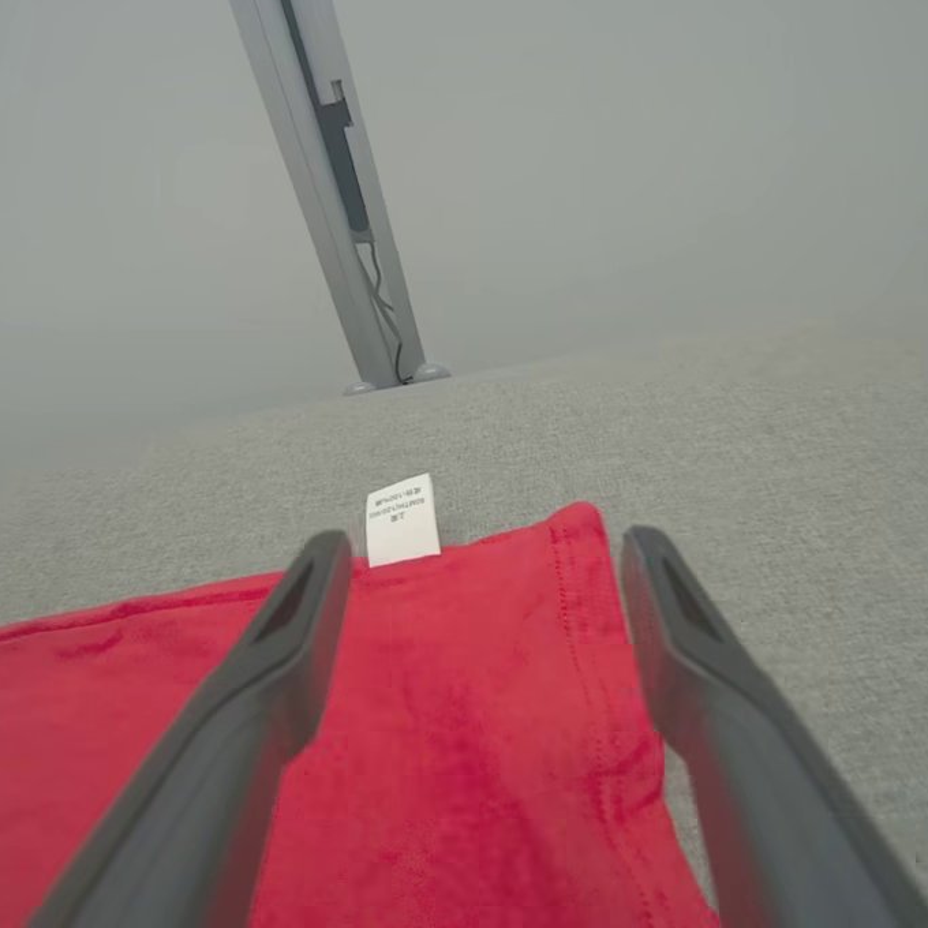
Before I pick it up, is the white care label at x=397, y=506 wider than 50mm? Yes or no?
No
